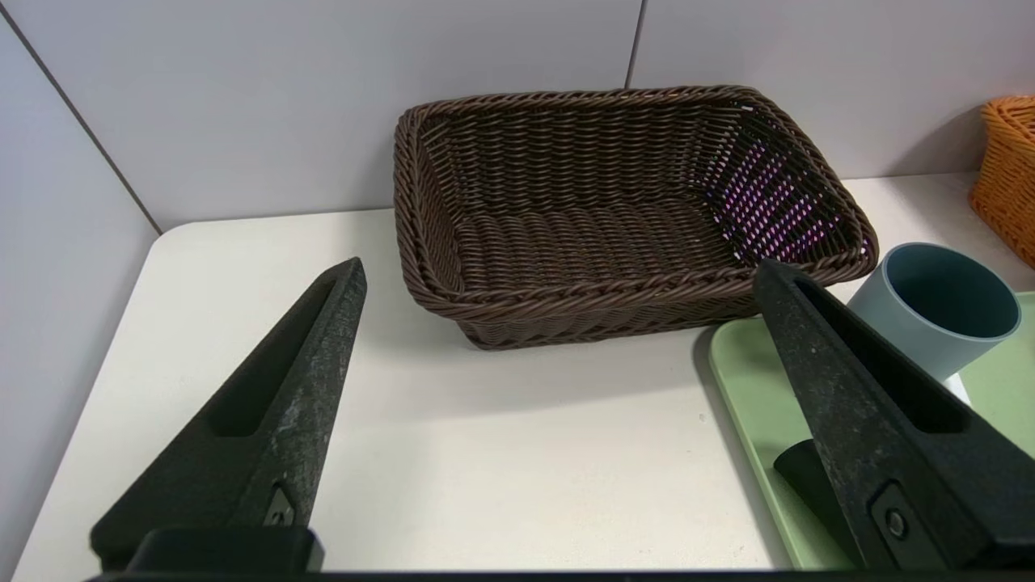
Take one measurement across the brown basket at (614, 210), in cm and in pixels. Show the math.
True size ≈ 29.9 cm
Edges: (396, 231), (846, 189)
Size in pixels = sqrt((846 - 396)^2 + (231 - 189)^2) = 452 px
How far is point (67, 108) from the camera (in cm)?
35.5
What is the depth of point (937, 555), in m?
0.067
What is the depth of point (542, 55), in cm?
38.2
